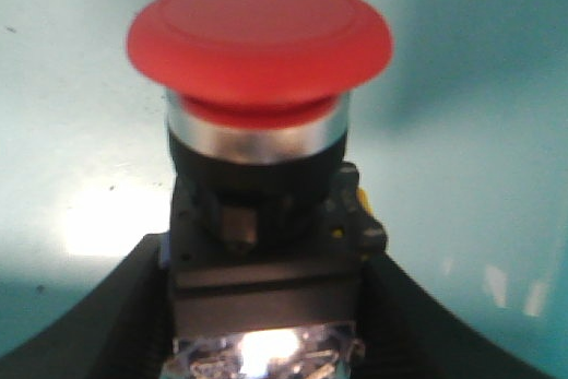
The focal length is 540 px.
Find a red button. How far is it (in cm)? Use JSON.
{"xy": [245, 47], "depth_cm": 7.1}
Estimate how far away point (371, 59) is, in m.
0.074
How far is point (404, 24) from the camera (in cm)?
16.8
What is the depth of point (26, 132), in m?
0.176
